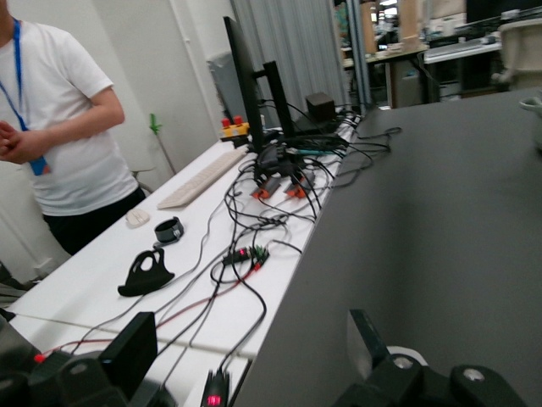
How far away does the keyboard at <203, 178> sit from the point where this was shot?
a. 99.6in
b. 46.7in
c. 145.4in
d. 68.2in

b. 46.7in

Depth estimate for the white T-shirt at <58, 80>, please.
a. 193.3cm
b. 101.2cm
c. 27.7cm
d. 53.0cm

b. 101.2cm

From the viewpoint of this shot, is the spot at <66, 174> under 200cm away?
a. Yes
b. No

a. Yes

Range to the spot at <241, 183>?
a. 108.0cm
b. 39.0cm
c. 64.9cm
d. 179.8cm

a. 108.0cm

